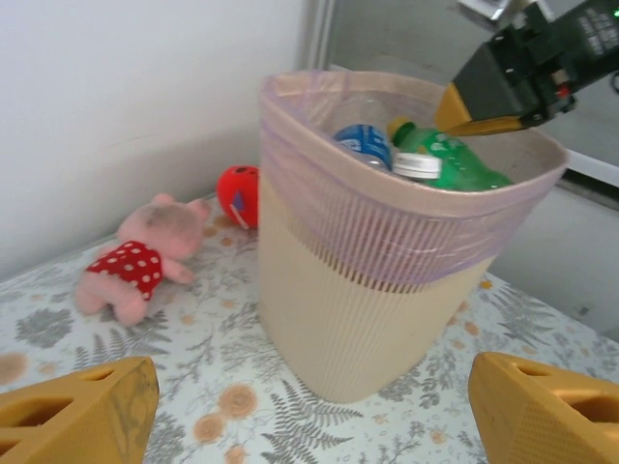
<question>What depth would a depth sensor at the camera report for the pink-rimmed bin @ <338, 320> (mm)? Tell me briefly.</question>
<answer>Roughly 340mm from the viewpoint.</answer>
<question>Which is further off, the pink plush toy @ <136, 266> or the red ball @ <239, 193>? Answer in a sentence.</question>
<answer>My answer is the red ball.</answer>
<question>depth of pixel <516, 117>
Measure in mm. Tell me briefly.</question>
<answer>Around 290mm.</answer>
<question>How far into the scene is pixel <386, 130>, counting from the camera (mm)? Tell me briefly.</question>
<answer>Looks like 468mm.</answer>
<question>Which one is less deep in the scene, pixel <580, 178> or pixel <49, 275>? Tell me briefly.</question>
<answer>Pixel <49, 275>, it seems.</answer>
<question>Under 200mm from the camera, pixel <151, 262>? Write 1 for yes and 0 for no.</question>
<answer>0</answer>
